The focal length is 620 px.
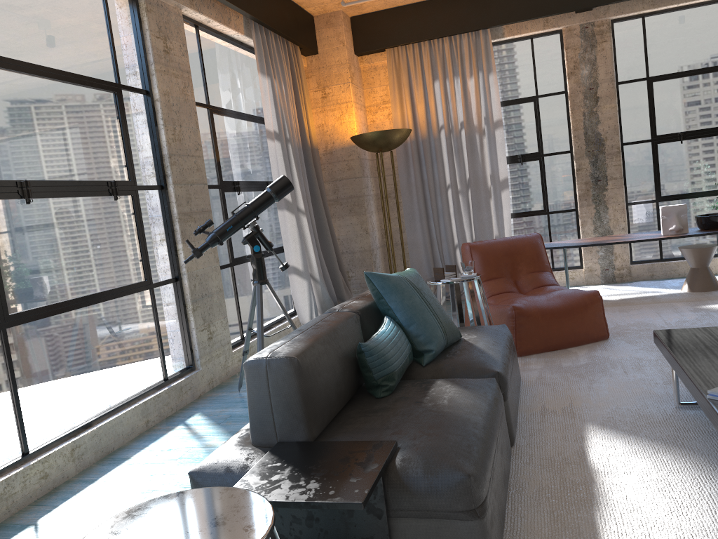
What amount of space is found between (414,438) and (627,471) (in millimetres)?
958

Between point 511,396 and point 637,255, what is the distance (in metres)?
4.37

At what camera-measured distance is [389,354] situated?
2.56m

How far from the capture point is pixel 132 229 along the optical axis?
12.5 feet

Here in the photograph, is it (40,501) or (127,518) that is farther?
(40,501)

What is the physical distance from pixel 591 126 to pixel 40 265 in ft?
17.8

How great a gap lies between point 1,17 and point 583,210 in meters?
5.49

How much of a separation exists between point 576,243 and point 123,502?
15.2ft

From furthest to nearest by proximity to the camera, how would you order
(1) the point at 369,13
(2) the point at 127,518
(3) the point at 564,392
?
1. (1) the point at 369,13
2. (3) the point at 564,392
3. (2) the point at 127,518

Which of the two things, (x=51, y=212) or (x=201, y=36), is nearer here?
(x=51, y=212)

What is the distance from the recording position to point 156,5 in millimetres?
4167

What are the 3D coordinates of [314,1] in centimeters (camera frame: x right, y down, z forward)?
(-44, -266, 617)

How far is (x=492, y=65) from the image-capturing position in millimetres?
6547

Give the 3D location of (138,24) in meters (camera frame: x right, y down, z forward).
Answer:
(-1.43, -1.59, 4.05)

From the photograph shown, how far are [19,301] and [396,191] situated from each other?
3.94m

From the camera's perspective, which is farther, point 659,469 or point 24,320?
point 24,320

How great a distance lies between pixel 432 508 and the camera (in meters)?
1.80

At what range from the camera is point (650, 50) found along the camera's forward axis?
6.31 m

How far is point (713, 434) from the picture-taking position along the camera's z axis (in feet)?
8.60

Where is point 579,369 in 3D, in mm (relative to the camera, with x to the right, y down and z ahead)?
(1335, 605, 3764)

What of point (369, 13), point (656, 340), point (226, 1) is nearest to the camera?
point (656, 340)

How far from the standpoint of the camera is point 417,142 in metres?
6.88

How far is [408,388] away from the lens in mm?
2553
